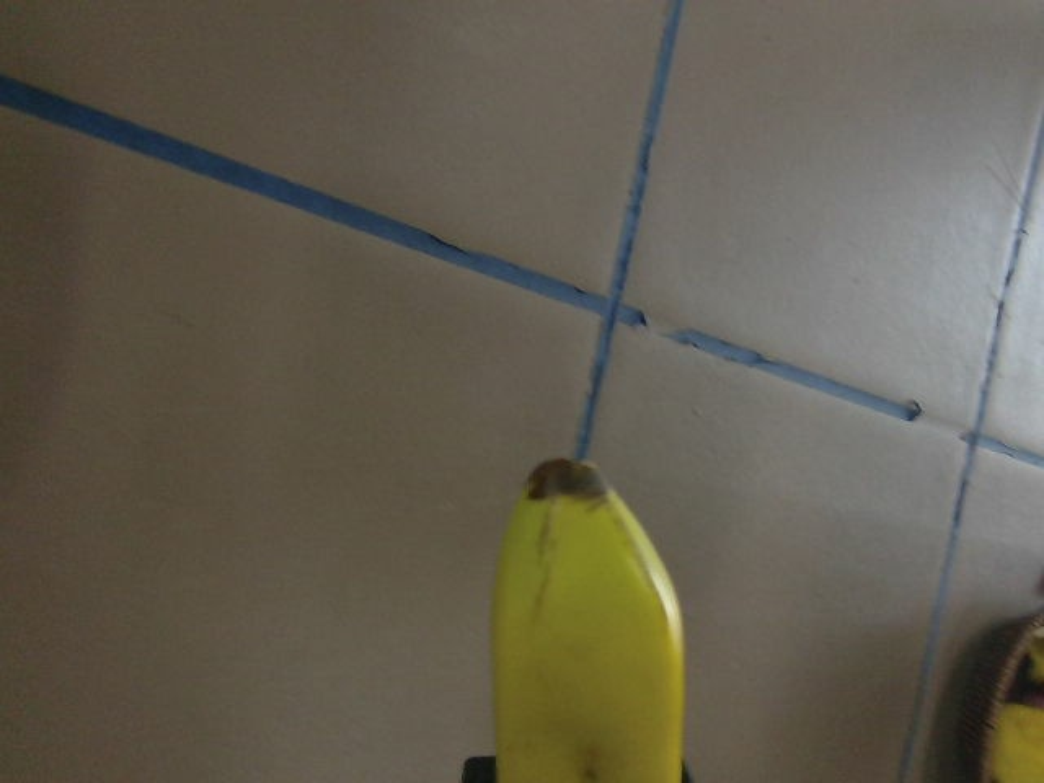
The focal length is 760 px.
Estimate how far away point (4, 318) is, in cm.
27.7
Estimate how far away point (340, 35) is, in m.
0.33
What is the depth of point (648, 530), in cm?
45.4
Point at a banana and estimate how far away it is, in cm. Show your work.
Location: (589, 664)
Opposite edges: (493, 620), (681, 620)
Size in the image = 681 - 493 = 188 px
Actual size: about 3.2 cm
Depth = focal length * actual size / size in the image = 760 * 3.2 / 188 = 12.9 cm
